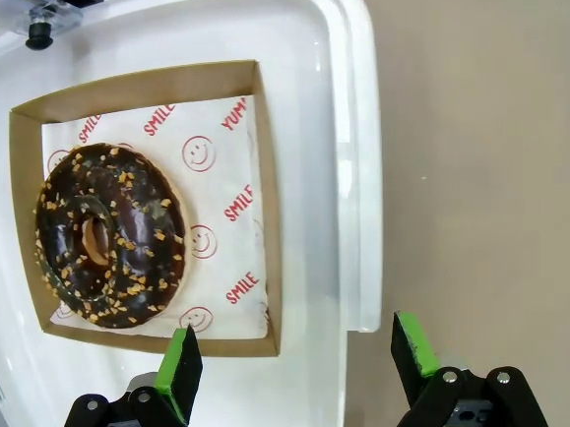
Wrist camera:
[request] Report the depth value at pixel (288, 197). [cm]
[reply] 16.8 centimeters
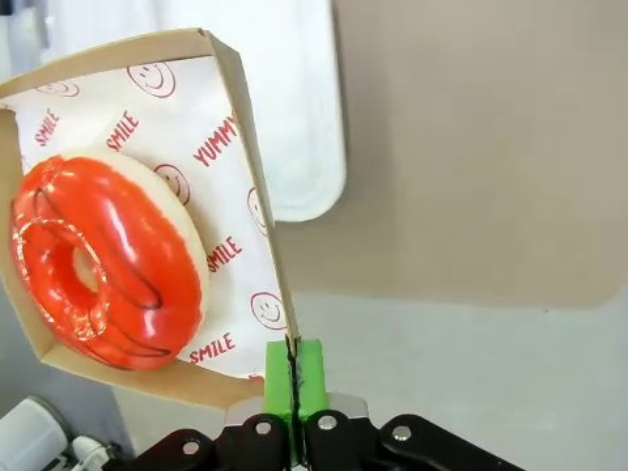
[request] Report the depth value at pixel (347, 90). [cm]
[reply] 36.6 centimeters
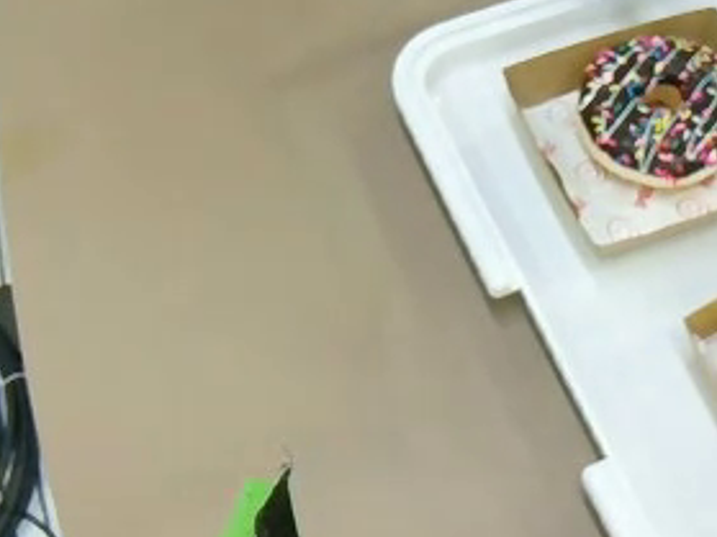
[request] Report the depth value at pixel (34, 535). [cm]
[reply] 61.0 centimeters
